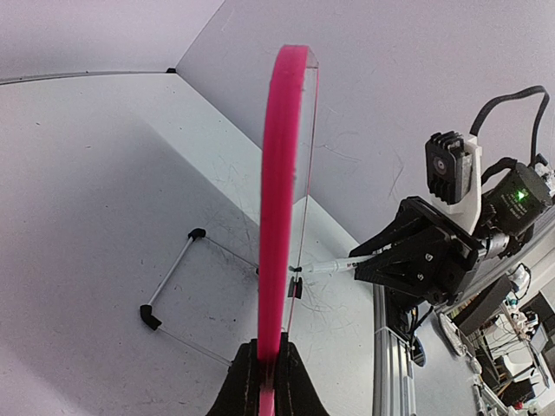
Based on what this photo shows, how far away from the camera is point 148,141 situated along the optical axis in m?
0.428

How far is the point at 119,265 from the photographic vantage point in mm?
260

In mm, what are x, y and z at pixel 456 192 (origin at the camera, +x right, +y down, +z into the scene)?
(148, -8, 202)

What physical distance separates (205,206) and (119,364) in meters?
0.259

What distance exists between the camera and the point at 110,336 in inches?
8.14

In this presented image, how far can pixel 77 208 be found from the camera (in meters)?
0.265

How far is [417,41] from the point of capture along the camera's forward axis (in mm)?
548

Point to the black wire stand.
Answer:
(150,318)

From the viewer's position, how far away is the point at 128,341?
0.215 m

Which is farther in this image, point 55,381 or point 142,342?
point 142,342

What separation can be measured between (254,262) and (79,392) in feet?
0.937

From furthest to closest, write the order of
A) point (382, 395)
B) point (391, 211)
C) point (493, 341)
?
point (493, 341) > point (391, 211) > point (382, 395)

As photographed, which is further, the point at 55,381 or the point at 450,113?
the point at 450,113

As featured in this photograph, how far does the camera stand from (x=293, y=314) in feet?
1.266

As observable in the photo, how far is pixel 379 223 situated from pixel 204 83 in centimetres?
58.1

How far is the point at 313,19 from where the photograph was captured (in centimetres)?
60.1

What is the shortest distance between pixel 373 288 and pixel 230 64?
0.641 m

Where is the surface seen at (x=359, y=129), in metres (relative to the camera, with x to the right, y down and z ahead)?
(0.211, -0.172, 0.662)
